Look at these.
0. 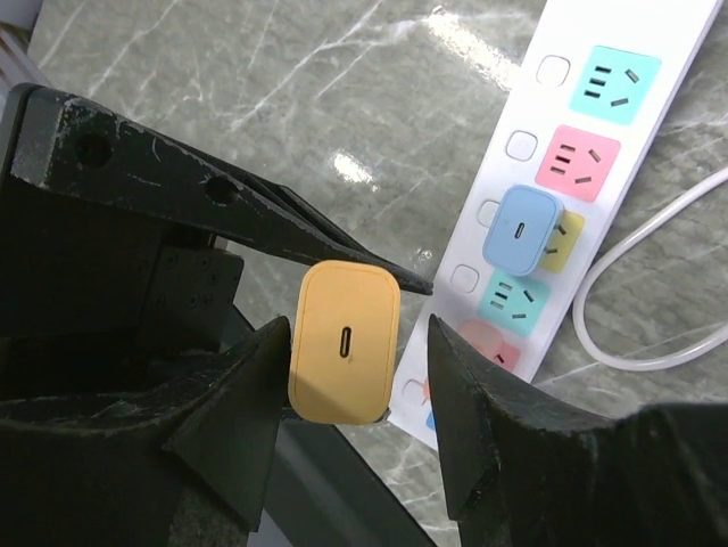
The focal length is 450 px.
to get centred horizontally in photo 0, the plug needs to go left.
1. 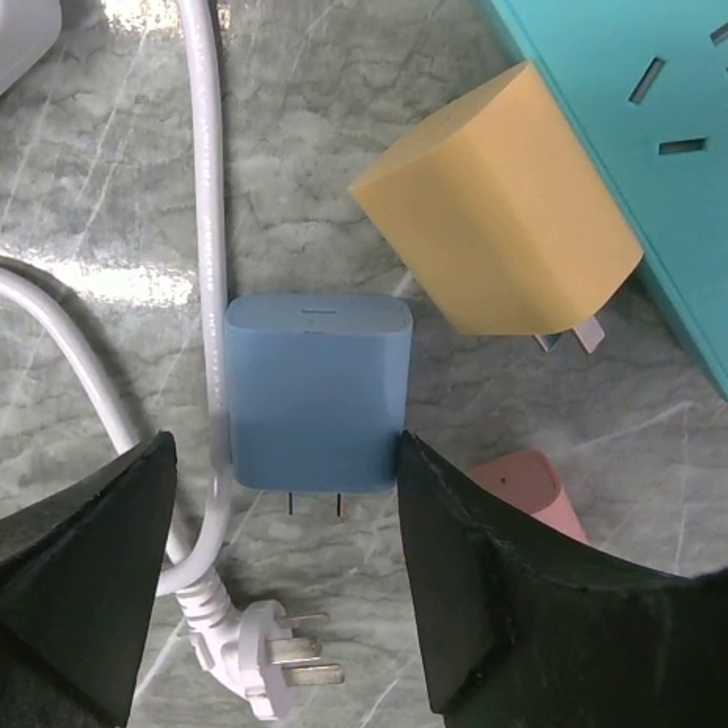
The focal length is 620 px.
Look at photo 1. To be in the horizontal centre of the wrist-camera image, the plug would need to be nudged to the right.
